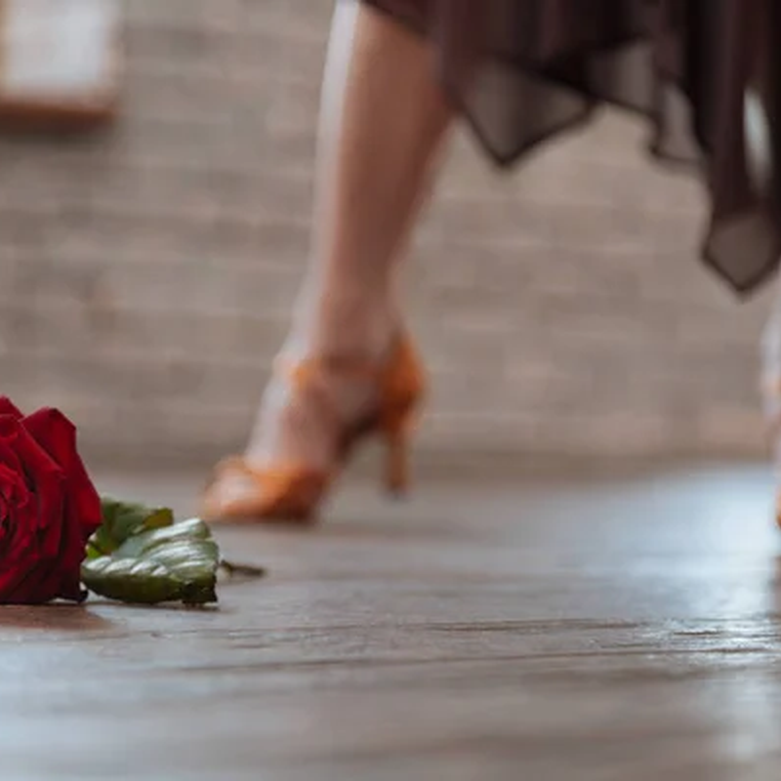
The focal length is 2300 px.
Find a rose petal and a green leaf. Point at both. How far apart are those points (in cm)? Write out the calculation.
Rose petal: pixel (71, 465), depth ≈ 87.2 cm
Green leaf: pixel (155, 561), depth ≈ 90.5 cm
Gap in the image plane ≈ 4.8 cm
Depth gap = 90.5 - 87.2 = 3.3 cm
Straight-line distance = sqrt(gap in the image plane^2 + depth gap^2) = sqrt(4.8^2 + 3.3^2) = 5.8 cm
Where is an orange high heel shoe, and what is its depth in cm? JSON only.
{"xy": [315, 483], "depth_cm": 142.4}
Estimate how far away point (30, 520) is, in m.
0.857
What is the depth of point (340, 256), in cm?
142.2
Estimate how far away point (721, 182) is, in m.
1.301
